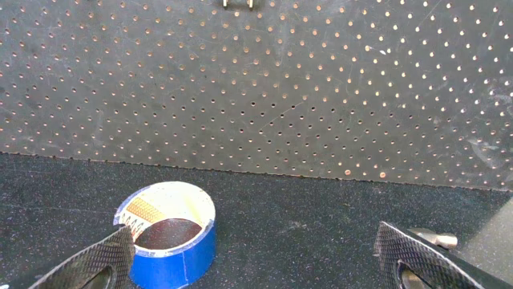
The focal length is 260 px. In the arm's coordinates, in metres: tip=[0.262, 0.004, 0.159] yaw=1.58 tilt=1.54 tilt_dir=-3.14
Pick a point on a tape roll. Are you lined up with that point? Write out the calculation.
Tape roll: at (167, 234)
Going straight down, the gripper lands: below the image
Gap right in the image ≈ -0.084 m
Gap up in the image ≈ 0.121 m
Image right, in the arm's axes = (cos(yaw), sin(yaw)) = (cos(1.58), sin(1.58)) = (-0.009, 1.000)
Image up, in the arm's axes = (-sin(yaw), cos(yaw)) = (-1.000, -0.009)
Move = gap right · image right + gap up · image up = -0.084 · (-0.009, 1.000) + 0.121 · (-1.000, -0.009) = (-0.120, -0.085) m
Target = tip + move = (0.262, 0.004) + (-0.120, -0.085) = (0.142, -0.081) m
Distance to move = √((-0.120)² + (-0.085)²) = 0.147 m
Lined up (within 0.02 m)? 0.147 ≥ 0.02, so no
